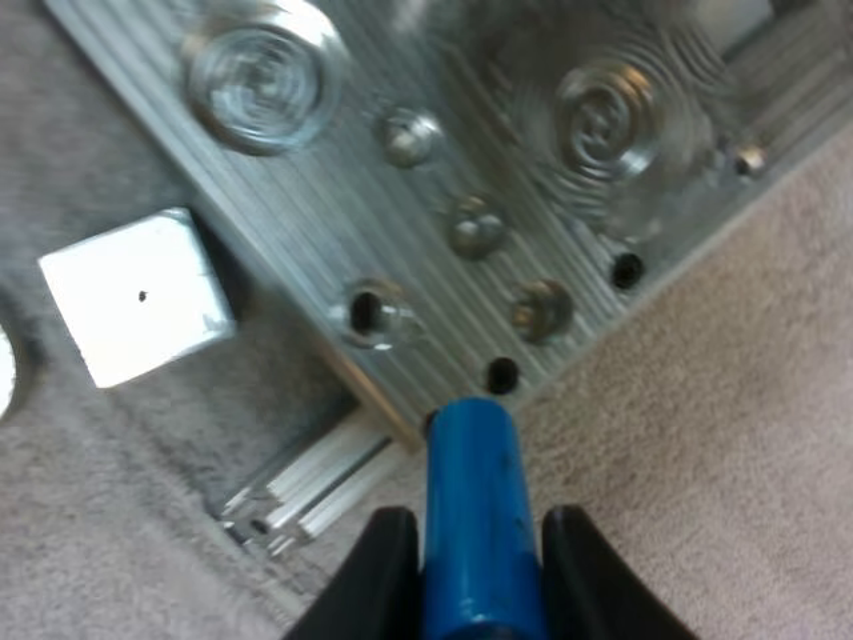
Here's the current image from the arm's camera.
How wide must the gripper open to fit around the cube at [131, 298]? Tell me briefly.
=> Something like 1.6 inches.
How far off is the cube at [131, 298] from the fixture at [440, 175]? Tell me briefly.
=> roughly 3.7 inches
